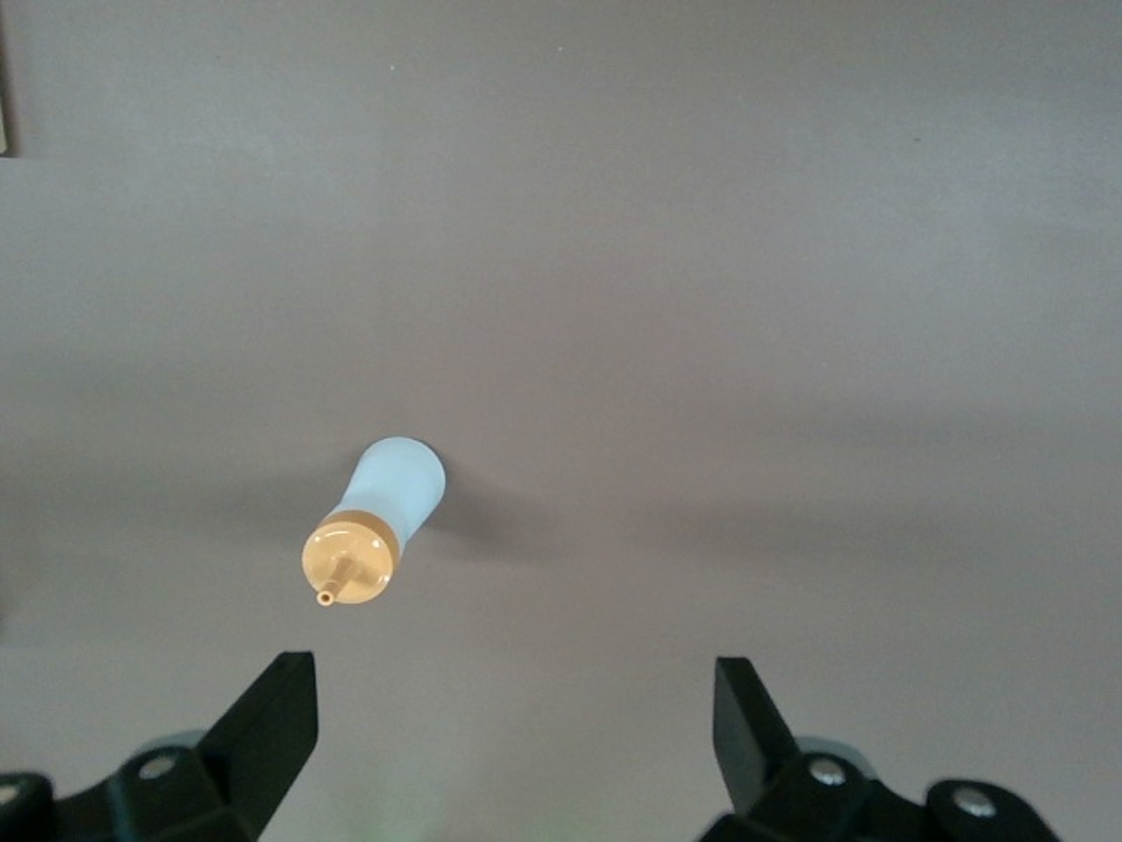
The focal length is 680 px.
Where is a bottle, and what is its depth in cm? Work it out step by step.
Location: (353, 553)
Opposite edges: (341, 504), (404, 545)
Apparent size = √((404 - 341)² + (545 - 504)²) = 75 px
Real size ≈ 4.5 cm
Depth = focal length × real size / apparent size = 680 × 4.5 / 75 = 40.8 cm
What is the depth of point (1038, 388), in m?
0.525
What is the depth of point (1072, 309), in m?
0.511
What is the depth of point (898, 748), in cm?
60.6
